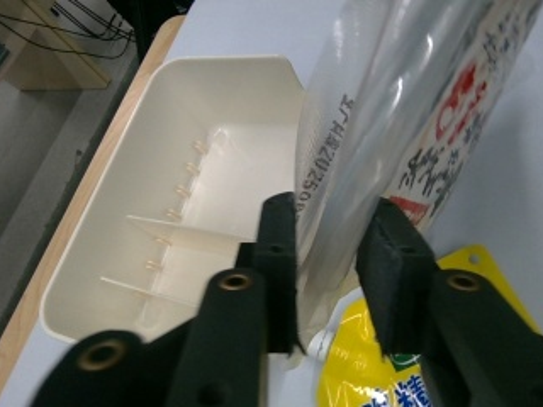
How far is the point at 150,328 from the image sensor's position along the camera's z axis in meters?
0.315

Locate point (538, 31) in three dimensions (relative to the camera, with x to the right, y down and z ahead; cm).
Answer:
(23.3, -15.0, 30.7)

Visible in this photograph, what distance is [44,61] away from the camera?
1.497m

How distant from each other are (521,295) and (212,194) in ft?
0.858

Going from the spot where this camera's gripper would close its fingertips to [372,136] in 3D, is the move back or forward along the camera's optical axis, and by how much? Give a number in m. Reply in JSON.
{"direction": "back", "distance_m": 0.027}

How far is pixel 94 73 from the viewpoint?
4.874ft

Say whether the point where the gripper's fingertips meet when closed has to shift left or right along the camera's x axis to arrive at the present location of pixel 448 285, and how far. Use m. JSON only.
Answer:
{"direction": "right", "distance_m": 0.017}

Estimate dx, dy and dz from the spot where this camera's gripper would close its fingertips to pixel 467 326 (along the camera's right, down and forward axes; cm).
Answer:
(1.5, 1.2, -5.8)

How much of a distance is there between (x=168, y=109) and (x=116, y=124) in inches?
7.54

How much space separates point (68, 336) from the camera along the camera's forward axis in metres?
0.237

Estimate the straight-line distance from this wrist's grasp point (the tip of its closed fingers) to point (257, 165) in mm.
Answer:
244

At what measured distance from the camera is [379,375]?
235 mm

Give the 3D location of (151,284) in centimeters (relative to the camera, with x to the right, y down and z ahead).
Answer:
(-10.5, 7.1, 33.0)

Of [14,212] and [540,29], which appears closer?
[540,29]

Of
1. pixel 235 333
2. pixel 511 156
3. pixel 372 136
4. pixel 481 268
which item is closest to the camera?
pixel 235 333

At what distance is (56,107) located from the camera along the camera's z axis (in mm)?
1620

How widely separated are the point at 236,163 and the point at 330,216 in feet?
0.905

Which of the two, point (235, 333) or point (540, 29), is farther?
point (540, 29)

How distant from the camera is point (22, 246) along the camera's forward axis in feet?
4.354

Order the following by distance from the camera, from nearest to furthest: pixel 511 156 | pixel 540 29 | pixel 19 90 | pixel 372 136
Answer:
pixel 372 136 < pixel 511 156 < pixel 540 29 < pixel 19 90

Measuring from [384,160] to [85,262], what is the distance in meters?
0.255

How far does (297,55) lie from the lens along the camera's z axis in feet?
1.304

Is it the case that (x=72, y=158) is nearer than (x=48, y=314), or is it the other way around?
(x=48, y=314)

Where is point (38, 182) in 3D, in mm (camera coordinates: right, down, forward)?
(-890, -81, 1445)

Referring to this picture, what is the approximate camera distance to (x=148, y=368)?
6.0 centimetres

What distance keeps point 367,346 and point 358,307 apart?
0.026 meters

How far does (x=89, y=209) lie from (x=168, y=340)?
243 mm
